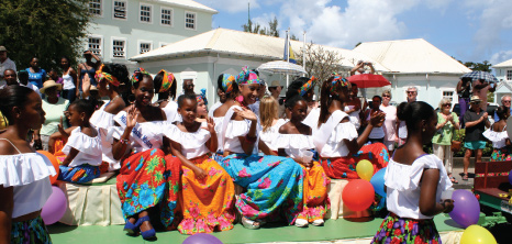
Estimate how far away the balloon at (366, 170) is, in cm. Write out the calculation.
Endpoints: (365, 159), (365, 180)
Real size ≈ 26.2 cm
Apparent size = 180 − 159 = 21 px
Focal length ≈ 390 px
Depth = focal length × real size / apparent size = 390 × 26.2 / 21 = 486.6 cm
